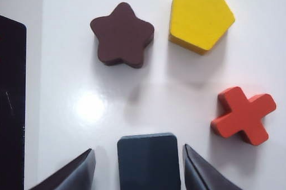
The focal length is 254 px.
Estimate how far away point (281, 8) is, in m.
0.153
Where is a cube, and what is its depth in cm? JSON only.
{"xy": [149, 165], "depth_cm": 13.4}
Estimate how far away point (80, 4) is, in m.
0.152
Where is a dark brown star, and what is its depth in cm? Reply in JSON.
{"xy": [122, 34], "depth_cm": 14.0}
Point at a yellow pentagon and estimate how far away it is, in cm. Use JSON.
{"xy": [200, 16], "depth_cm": 14.1}
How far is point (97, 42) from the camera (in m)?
0.151
